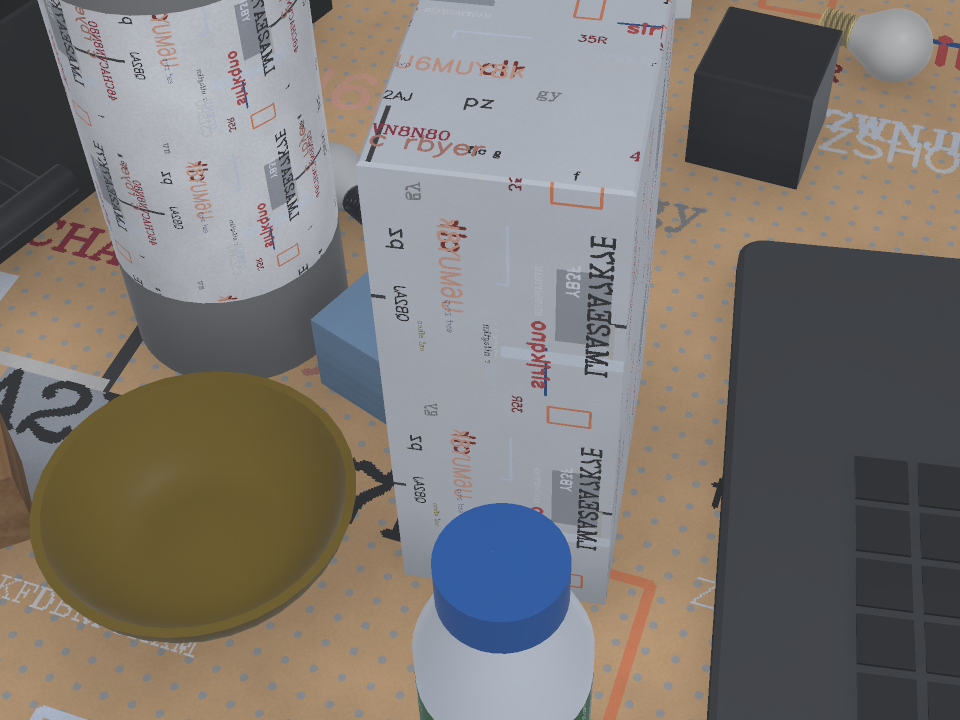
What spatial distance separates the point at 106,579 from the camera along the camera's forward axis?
0.425m

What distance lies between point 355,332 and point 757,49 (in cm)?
19.3

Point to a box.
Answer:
(516, 260)

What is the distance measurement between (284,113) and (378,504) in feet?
0.413

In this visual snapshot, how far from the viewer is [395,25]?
2.028 feet

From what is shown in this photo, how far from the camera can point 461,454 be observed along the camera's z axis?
0.381m

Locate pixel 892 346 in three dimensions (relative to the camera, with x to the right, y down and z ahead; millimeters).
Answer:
(138, -4, 473)

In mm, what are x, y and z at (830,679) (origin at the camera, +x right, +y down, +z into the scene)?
(97, 89, 394)

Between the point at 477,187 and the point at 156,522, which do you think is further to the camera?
the point at 156,522

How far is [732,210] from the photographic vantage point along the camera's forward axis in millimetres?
536

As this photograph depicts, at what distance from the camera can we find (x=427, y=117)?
0.318 metres

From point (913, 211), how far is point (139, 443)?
0.968ft

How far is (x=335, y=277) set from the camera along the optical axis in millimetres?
485

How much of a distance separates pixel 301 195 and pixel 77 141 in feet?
0.397

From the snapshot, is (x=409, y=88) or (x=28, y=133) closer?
(x=409, y=88)

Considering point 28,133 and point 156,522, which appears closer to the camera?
point 156,522

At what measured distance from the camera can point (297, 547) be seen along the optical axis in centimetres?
43.4

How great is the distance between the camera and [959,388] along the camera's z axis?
46.1cm

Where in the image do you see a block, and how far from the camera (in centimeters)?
[761,96], 51.7 centimeters
